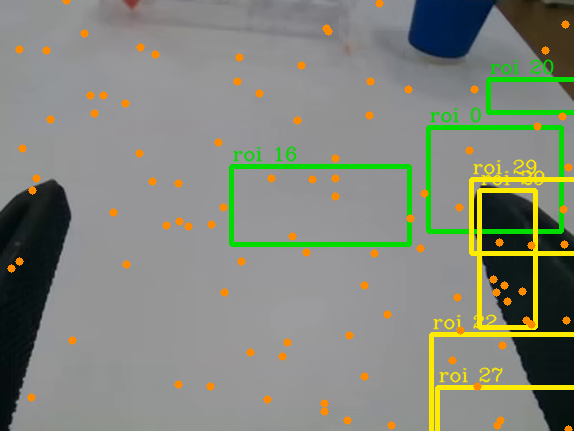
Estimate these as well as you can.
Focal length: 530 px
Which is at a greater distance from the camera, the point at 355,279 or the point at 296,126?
the point at 296,126
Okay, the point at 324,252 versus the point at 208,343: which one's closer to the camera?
the point at 208,343
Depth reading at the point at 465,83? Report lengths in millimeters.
about 499 mm
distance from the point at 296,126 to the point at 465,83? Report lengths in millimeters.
about 187 mm
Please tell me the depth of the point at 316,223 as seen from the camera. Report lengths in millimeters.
about 334 mm
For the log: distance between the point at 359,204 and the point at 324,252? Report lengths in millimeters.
about 54 mm
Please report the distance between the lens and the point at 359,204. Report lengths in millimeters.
about 354 mm
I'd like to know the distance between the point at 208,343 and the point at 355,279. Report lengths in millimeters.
about 94 mm
